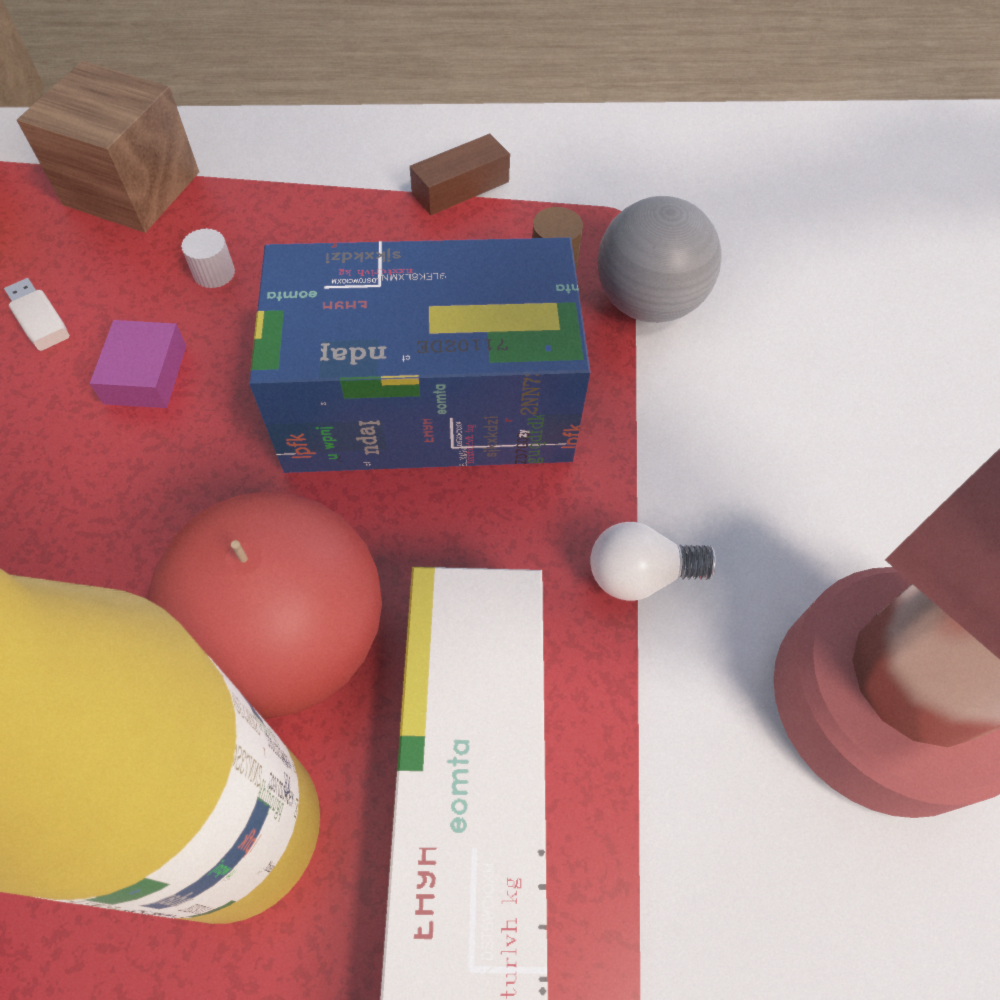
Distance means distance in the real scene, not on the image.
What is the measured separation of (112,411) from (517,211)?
227 millimetres

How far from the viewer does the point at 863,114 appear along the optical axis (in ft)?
1.608

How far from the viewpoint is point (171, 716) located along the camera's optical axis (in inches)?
6.11

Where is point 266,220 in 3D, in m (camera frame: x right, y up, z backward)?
(-0.122, 0.146, -0.429)

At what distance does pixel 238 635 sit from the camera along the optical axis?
24.9 cm

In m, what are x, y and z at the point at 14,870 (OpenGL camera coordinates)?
(-0.085, -0.065, -0.144)

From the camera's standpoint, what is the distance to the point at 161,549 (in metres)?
0.335

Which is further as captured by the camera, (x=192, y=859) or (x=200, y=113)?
(x=200, y=113)

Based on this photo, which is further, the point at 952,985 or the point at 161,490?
the point at 161,490

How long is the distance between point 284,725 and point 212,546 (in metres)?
0.081

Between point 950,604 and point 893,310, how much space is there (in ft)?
0.824

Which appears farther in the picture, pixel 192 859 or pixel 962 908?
pixel 962 908

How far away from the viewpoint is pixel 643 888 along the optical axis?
0.280 m

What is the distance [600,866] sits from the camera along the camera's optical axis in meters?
0.281

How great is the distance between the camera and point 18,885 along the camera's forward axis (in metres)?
0.147

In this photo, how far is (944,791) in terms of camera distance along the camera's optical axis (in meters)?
0.265

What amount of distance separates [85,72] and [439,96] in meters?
1.730
